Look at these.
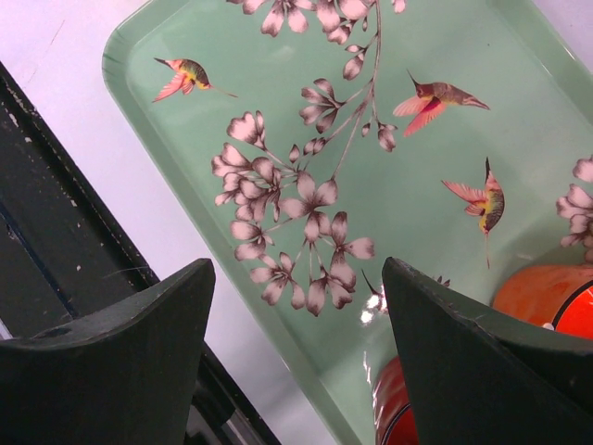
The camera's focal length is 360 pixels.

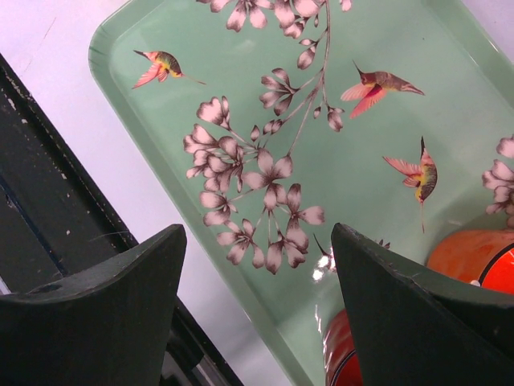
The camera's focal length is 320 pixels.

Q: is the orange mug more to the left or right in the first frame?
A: right
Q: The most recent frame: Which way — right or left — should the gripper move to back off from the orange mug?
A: left
